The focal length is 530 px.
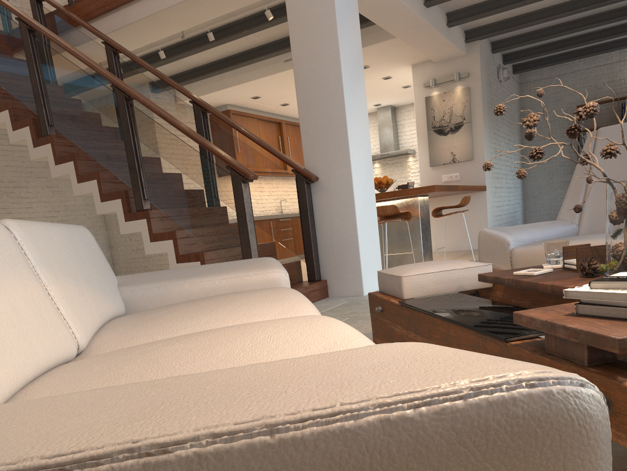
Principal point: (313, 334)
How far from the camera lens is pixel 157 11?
5263 millimetres

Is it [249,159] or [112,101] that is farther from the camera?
[249,159]

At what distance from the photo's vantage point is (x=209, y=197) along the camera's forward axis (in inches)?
158

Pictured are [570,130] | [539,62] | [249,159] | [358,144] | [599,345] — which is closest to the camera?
[599,345]

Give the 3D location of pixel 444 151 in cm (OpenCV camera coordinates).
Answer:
(197, -276, 802)

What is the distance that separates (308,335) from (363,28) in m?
7.09

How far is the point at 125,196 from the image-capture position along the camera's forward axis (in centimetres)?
440

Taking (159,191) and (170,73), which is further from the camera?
(170,73)

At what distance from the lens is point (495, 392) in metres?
0.37

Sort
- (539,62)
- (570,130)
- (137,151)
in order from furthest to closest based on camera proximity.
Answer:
(539,62)
(137,151)
(570,130)

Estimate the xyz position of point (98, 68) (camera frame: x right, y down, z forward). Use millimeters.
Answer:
(-1697, -2102, 4222)

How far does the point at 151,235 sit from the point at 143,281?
2.24 m

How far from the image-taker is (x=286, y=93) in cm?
881

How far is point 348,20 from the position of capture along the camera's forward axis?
4369 mm

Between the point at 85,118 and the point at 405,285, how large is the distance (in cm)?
361

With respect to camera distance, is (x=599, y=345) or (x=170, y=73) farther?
(x=170, y=73)

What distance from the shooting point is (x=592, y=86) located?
9719 millimetres

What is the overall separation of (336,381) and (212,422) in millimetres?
124

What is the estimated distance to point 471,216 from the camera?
8075 millimetres

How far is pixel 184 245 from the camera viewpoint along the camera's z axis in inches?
169

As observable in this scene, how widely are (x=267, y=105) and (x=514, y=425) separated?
10.1 meters

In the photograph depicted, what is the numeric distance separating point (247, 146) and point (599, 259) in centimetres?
368

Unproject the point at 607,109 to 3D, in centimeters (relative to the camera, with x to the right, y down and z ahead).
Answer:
(533, -409, 969)
